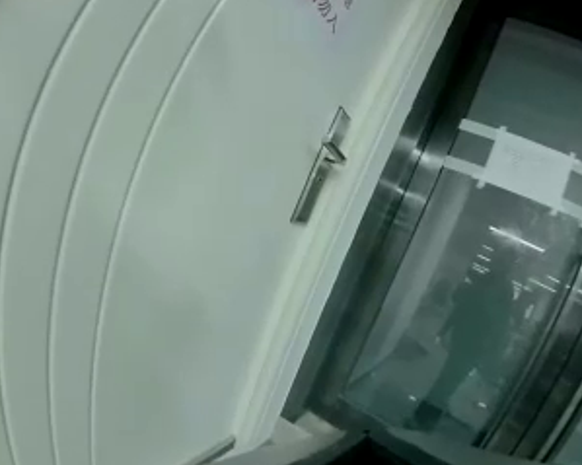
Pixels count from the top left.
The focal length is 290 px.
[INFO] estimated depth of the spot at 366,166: 89.5 centimetres.
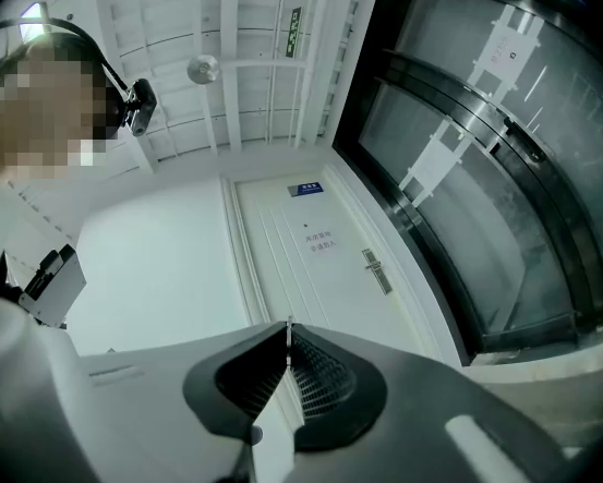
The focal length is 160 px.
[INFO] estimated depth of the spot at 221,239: 94.0 centimetres.
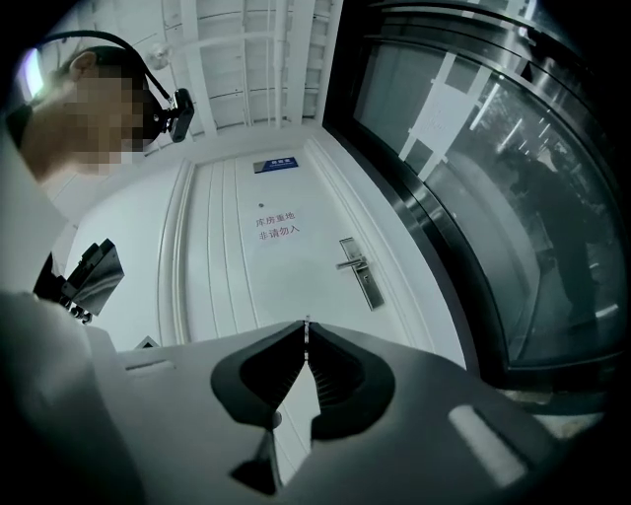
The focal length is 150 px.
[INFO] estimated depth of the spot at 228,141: 93.3 centimetres.
